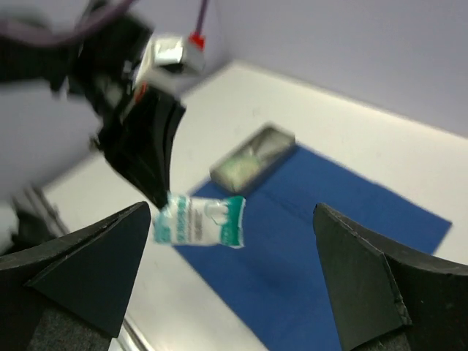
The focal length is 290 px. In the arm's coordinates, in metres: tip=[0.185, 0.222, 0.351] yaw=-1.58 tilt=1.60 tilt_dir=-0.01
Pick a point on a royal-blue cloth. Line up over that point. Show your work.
Royal-blue cloth: at (270, 281)
Spot straight below the gripper: (279, 347)
Error right in the image ≈ -0.007 m
Error up in the image ≈ 0.095 m
Image right, in the arm's axes = (cos(yaw), sin(yaw)) = (cos(-1.58), sin(-1.58)) = (-0.009, -1.000)
Image up, in the arm's axes = (-sin(yaw), cos(yaw)) = (1.000, -0.009)
Move = error right × image right + error up × image up = -0.007 × (-0.009, -1.000) + 0.095 × (1.000, -0.009) = (0.095, 0.006) m
Goal = tip + move = (0.185, 0.222) + (0.095, 0.006) = (0.280, 0.228) m
Distance to move = √(0.095² + 0.006²) = 0.095 m
Lined up to begin with (within 0.02 m)? 0.095 ≥ 0.02, so no
